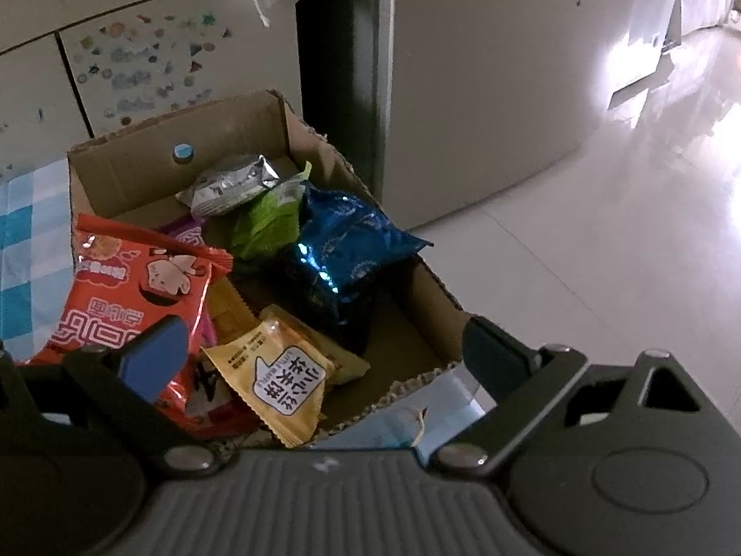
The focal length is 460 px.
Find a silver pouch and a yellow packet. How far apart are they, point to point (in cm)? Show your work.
Silver pouch: at (232, 183), depth ≈ 31.8 cm
Yellow packet: at (281, 379), depth ≈ 21.7 cm
Difference in the image plane ≈ 11.1 cm
Depth difference = 31.8 - 21.7 = 10.1 cm
Straight-line distance = √(difference in the image plane² + depth difference²) = √(11.1² + 10.1²) = 15.0 cm
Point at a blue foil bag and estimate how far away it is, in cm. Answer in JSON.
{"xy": [344, 249], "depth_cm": 25.1}
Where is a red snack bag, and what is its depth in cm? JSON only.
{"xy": [126, 286], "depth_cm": 21.7}
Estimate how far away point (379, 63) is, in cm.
52.4
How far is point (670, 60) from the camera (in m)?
1.302
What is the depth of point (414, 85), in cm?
52.8
